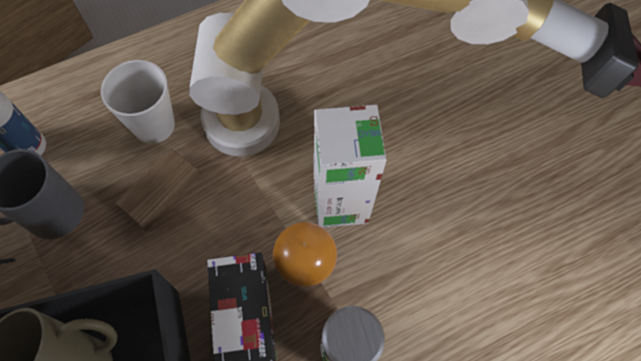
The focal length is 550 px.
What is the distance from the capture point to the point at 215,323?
63.1 centimetres

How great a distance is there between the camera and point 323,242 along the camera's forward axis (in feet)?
2.221

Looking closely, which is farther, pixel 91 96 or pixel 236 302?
pixel 91 96

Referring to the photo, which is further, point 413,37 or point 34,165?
point 413,37

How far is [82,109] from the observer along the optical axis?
82.7 cm

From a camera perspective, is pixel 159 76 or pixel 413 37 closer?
pixel 159 76

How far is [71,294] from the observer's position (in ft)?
1.954

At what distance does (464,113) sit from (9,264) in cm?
67.6

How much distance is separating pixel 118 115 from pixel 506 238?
0.545m

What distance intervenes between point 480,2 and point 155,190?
47.3cm

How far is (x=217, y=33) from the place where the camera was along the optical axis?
651 millimetres

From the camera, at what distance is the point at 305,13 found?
522 millimetres

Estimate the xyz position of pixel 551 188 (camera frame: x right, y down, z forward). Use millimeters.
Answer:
(327, 11, 786)

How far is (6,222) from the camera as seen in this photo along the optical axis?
72.1 centimetres

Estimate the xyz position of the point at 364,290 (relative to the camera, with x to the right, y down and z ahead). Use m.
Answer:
(0.057, 0.144, 0.724)

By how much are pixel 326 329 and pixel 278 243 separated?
5.56 inches

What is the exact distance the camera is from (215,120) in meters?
0.781

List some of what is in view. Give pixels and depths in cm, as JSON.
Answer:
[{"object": "box", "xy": [241, 317], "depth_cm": 63.4}, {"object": "mug", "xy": [54, 358], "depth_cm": 52.2}, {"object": "can", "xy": [352, 341], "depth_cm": 57.9}]
